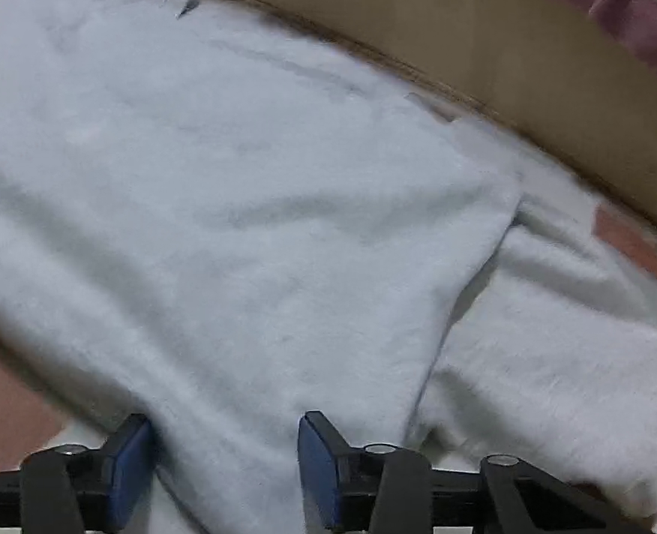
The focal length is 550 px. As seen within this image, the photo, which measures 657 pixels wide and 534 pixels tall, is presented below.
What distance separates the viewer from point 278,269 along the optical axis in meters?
0.199

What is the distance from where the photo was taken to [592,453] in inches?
6.64

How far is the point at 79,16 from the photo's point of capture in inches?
15.78

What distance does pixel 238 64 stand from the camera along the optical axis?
376 millimetres

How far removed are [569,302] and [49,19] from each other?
0.418 metres

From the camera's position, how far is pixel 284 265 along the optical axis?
201 millimetres

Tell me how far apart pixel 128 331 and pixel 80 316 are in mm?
17

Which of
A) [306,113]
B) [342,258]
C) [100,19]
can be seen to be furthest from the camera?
[100,19]

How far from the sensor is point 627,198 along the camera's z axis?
0.449 meters

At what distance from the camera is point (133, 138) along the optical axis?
270 mm

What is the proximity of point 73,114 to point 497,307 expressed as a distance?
239 mm

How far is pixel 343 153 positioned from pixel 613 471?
20.7cm

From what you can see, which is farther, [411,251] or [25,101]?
[25,101]

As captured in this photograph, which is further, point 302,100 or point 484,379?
point 302,100

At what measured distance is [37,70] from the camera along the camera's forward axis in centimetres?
30.4

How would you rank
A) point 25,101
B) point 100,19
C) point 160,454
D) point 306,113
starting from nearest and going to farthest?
point 160,454, point 25,101, point 306,113, point 100,19

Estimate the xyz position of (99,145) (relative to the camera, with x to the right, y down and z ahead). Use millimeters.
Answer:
(-112, -62, 258)

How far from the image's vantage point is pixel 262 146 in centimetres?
29.5

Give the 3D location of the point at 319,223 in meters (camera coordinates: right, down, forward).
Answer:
(-0.004, -0.019, 0.238)

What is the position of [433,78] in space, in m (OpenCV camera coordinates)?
(0.104, -0.177, 0.505)

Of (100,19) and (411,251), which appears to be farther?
(100,19)

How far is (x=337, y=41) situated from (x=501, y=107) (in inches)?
6.82

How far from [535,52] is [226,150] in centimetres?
31.2
